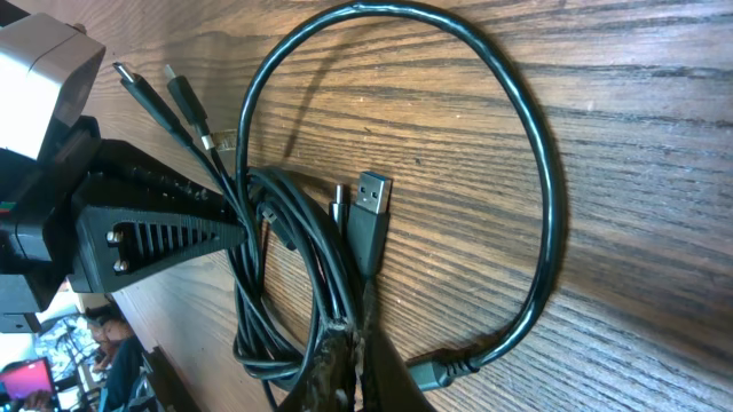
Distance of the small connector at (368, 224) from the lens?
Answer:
About 0.138 meters.
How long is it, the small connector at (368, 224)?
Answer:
About 0.039 meters.
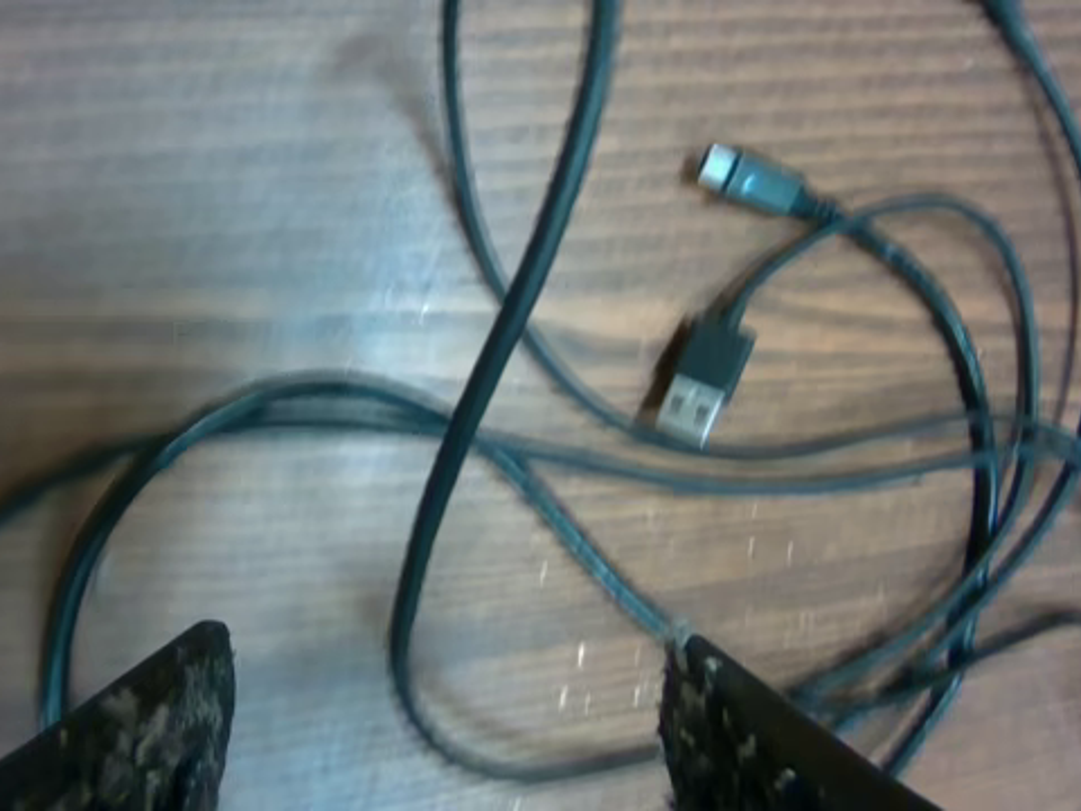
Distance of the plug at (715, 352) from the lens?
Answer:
About 0.172 meters.
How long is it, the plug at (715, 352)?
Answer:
About 0.028 meters.
